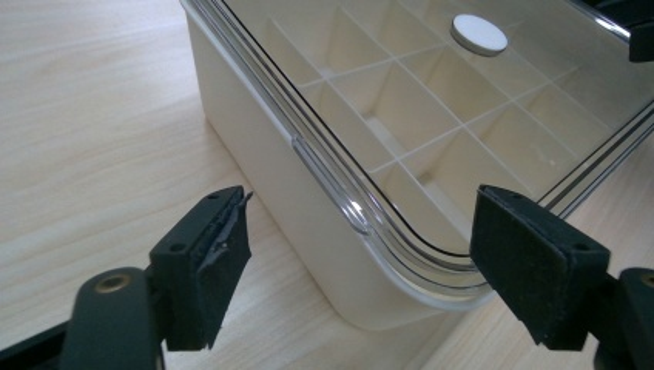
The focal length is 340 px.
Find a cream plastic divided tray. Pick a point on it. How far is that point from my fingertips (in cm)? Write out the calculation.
Where the fingertips would meet: at (357, 204), depth ≈ 11.2 cm
Cream plastic divided tray: at (332, 150), depth ≈ 11.2 cm
Forward = object depth − fingertip depth = 11.2 − 11.2 = 0.0 cm
Right of the fingertips ≈ -0.8 cm
Down from the fingertips ≈ -1.8 cm
Straight-line distance = √(forward² + right² + down²) = √(0.0² + (-0.8)² + (-1.8)²) = 2.0 cm
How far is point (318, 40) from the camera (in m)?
0.246
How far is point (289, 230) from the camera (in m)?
0.171
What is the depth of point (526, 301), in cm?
7.4
